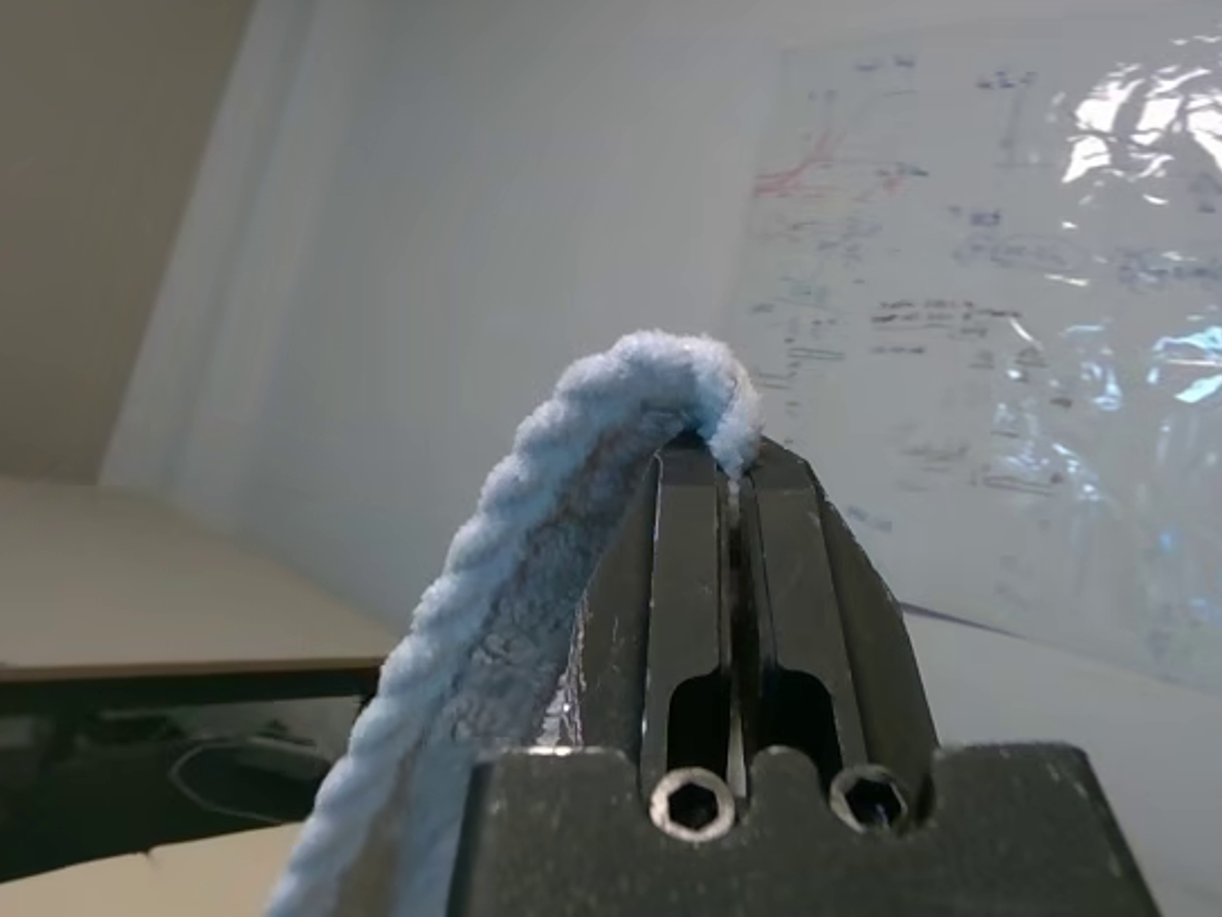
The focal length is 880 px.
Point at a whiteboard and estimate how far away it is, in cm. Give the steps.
Position in the image: (1047, 300)
Endpoints: (1042, 23), (1042, 639)
Apparent span = 639 - 23 = 616 px
Actual span ≈ 94.4 cm
Distance = focal length × actual span / apparent span = 880 × 94.4 / 616 = 134.9 cm
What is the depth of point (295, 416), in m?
2.295
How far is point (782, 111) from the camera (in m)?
1.623
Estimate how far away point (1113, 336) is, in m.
1.225
